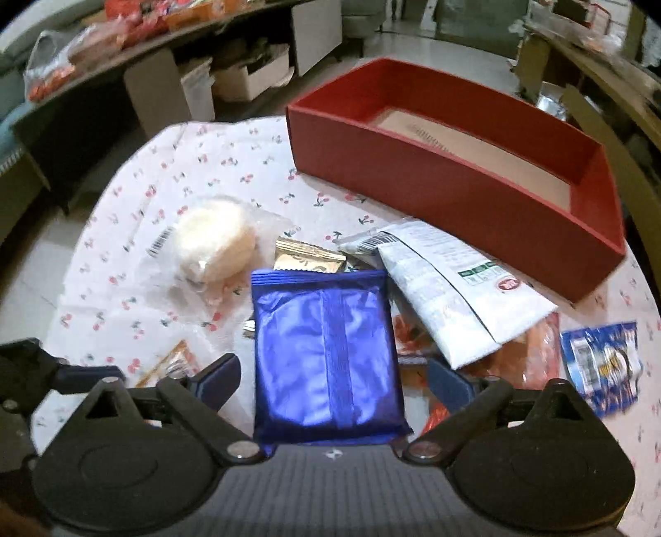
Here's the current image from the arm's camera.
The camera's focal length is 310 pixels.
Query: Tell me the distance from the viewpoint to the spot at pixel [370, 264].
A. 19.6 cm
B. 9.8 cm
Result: A
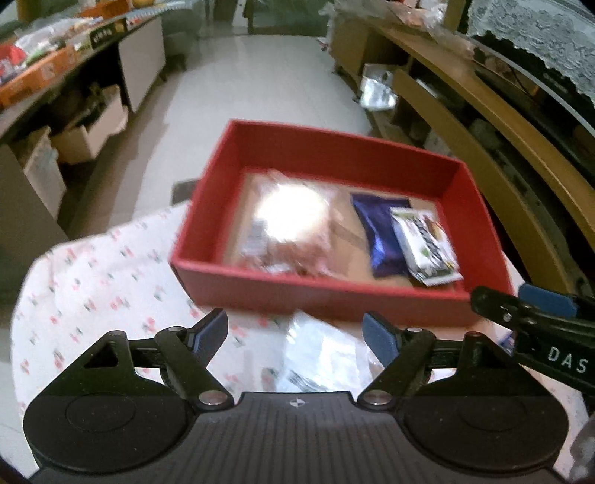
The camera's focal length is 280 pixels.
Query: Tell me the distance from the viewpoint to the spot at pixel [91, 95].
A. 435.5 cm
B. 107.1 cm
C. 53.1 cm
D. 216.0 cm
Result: C
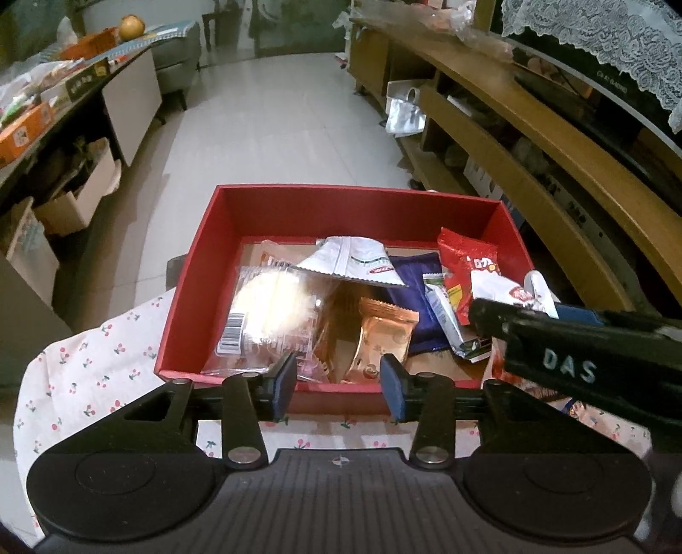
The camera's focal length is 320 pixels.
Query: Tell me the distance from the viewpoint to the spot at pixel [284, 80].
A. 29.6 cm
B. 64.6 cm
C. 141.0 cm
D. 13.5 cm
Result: C
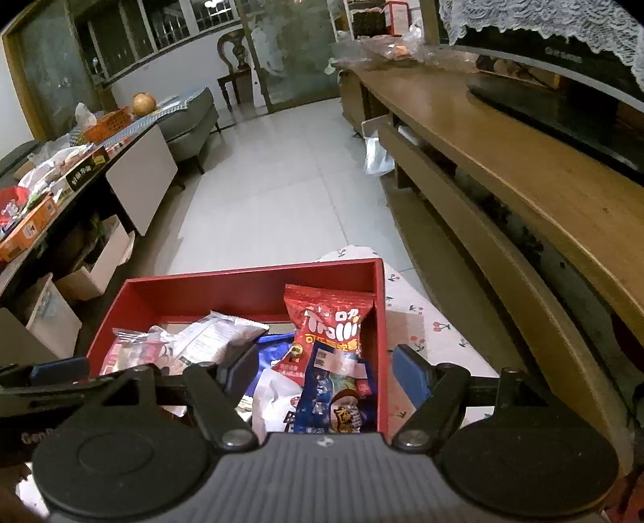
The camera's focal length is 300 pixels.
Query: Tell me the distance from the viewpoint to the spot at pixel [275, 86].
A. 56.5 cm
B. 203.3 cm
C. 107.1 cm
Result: B
